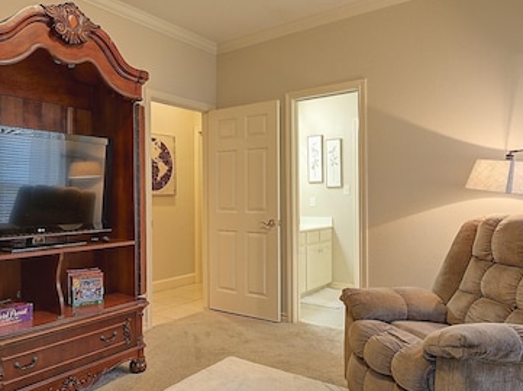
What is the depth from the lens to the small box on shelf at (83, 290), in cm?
277.1
